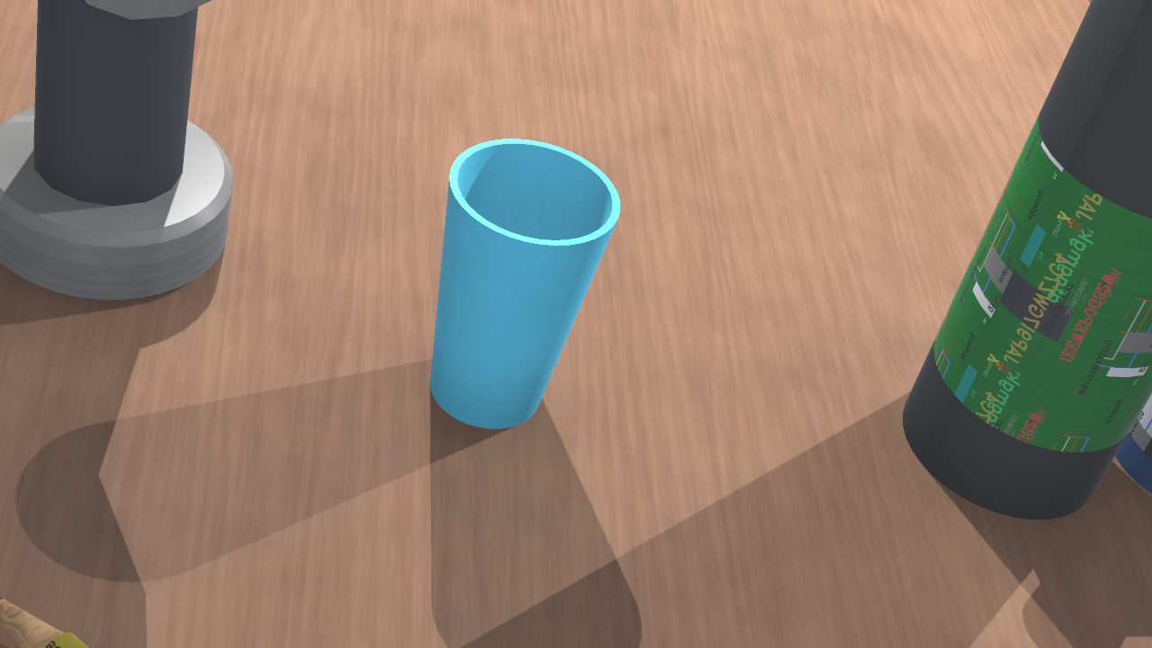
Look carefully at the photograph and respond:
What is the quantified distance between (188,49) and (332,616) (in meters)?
0.23

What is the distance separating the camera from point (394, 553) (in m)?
0.64

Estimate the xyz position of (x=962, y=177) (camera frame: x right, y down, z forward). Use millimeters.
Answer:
(203, -77, 926)

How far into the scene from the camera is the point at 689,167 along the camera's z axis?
2.875 ft

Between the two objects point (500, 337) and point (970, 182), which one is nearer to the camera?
point (500, 337)

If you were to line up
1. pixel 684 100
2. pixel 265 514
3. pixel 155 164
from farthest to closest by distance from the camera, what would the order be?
pixel 684 100
pixel 155 164
pixel 265 514

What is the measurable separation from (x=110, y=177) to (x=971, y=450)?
1.191ft

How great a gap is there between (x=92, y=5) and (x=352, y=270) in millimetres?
180

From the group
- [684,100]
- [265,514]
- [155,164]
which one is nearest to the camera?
[265,514]

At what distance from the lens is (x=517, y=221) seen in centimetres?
69.7

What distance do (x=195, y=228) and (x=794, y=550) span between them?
27.1 cm

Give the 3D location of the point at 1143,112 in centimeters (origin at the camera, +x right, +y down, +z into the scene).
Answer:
(19.8, -7.4, 61.5)

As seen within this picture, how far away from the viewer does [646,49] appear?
3.132 feet

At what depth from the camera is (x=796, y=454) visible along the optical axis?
2.398ft

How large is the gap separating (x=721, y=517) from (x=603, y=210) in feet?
0.43

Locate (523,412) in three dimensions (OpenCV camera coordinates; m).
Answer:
(-0.021, 0.035, 0.703)

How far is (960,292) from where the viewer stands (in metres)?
0.72

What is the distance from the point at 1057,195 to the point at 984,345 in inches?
2.94

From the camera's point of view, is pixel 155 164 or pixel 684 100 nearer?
pixel 155 164

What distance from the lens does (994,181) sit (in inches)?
36.62

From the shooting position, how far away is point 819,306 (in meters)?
0.81

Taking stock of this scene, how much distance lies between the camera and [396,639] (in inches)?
24.08
